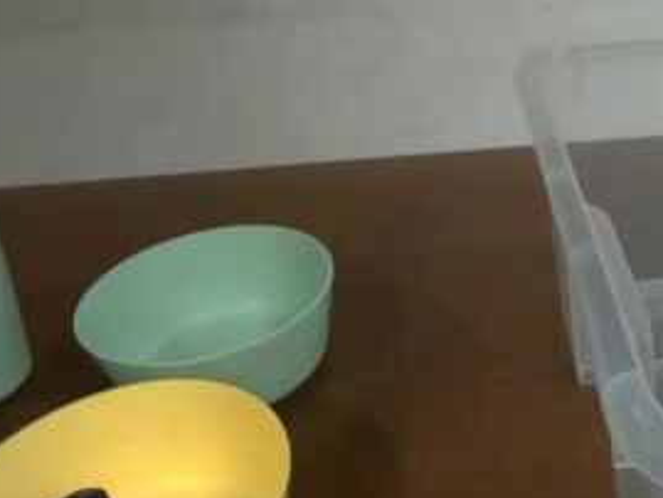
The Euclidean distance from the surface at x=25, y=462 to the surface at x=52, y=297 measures 8.2in.
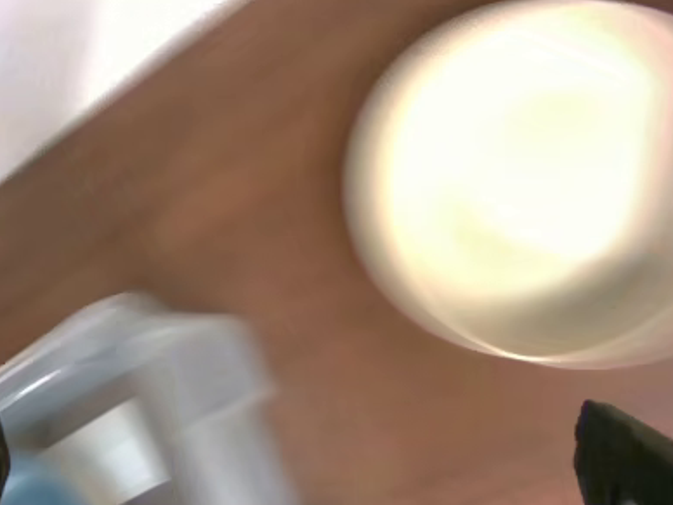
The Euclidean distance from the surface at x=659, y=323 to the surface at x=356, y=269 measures 7.3in.
